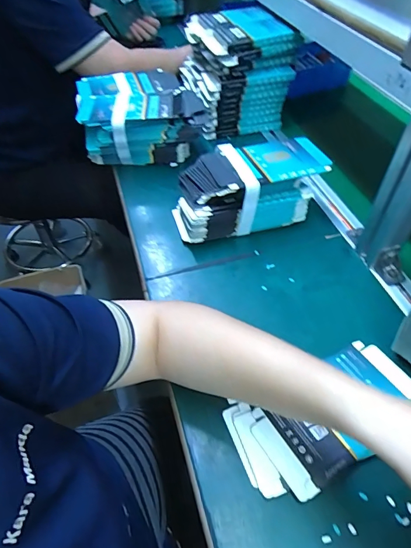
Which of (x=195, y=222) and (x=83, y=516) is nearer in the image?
(x=83, y=516)

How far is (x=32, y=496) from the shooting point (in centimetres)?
23.8

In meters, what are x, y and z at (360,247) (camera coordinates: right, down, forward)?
(0.218, -0.037, 0.528)

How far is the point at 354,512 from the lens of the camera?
1.075 feet

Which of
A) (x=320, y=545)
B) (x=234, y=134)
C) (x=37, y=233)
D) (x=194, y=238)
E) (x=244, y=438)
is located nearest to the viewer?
(x=320, y=545)

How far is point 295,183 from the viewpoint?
1.807 feet

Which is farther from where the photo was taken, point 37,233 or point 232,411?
point 37,233

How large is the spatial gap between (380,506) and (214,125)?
24.86 inches

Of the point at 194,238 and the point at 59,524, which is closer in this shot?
the point at 59,524

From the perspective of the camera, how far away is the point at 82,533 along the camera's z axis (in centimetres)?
27.1

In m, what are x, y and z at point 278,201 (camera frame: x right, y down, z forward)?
(0.102, -0.102, 0.529)

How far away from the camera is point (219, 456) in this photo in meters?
0.360

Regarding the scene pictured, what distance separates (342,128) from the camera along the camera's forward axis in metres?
0.933

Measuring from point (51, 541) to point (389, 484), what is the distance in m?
0.284

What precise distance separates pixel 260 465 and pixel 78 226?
129.7cm

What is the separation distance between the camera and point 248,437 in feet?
1.200

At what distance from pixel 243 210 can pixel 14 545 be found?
1.366 feet

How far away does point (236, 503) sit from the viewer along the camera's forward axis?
332 millimetres

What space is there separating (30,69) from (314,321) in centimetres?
77.4

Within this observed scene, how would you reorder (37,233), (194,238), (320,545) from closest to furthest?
(320,545) → (194,238) → (37,233)

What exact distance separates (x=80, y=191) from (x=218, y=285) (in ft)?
2.169

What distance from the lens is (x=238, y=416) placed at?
0.378 meters

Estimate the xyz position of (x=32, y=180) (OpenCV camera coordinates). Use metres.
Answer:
(-0.449, -0.242, 0.978)
